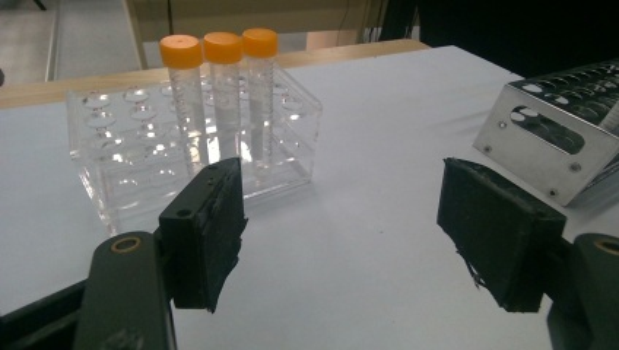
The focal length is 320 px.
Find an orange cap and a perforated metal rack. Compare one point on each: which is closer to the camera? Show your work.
Orange cap: at (178, 47), depth ≈ 16.1 cm
Perforated metal rack: at (542, 136), depth ≈ 29.1 cm
Compare the depths: 16.1 < 29.1
Answer: orange cap
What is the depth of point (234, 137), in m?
0.209
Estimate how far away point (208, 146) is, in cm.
20.4
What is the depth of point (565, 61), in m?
0.920
